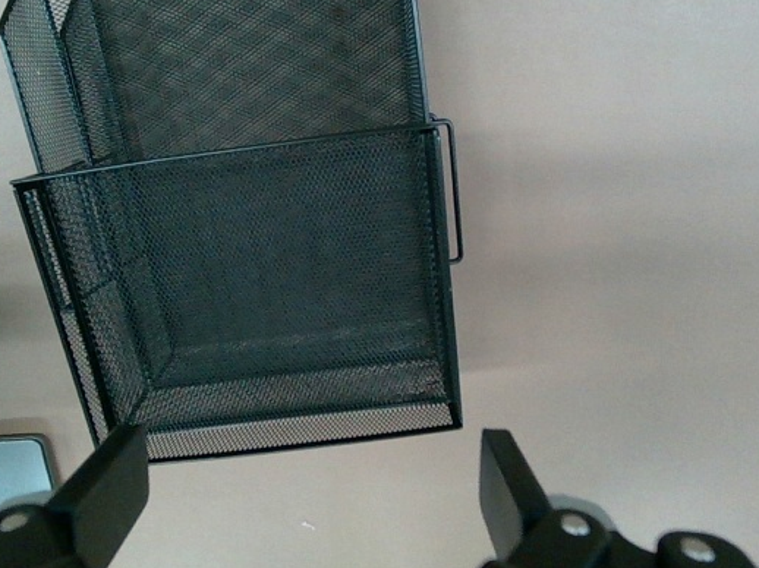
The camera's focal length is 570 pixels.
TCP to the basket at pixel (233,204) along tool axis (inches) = 12.6
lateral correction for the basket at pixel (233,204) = left
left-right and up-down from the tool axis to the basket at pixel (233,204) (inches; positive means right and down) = -3.5, -2.0
